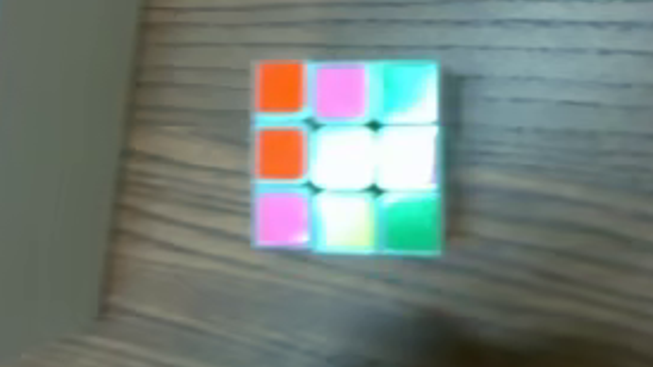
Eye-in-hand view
Can you estimate how wide the multicoloured puzzle cube actually is in metres?
Answer: Around 0.055 metres, I'd say.
From the camera, how far is the multicoloured puzzle cube in metres?
Answer: The depth is 0.223 metres.
